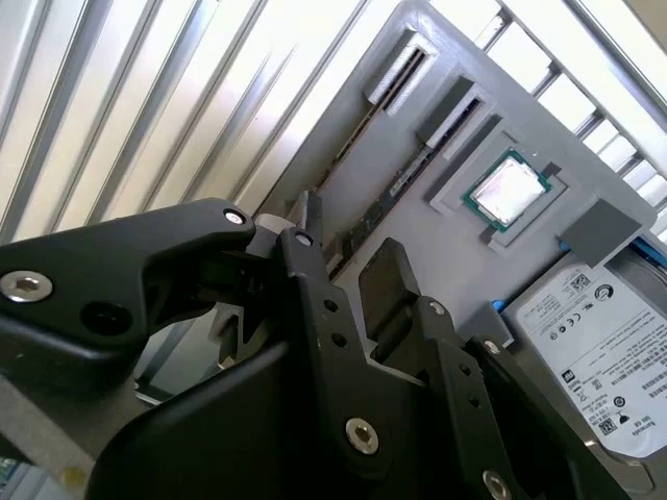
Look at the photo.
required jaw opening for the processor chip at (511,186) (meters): 0.035
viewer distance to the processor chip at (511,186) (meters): 0.225
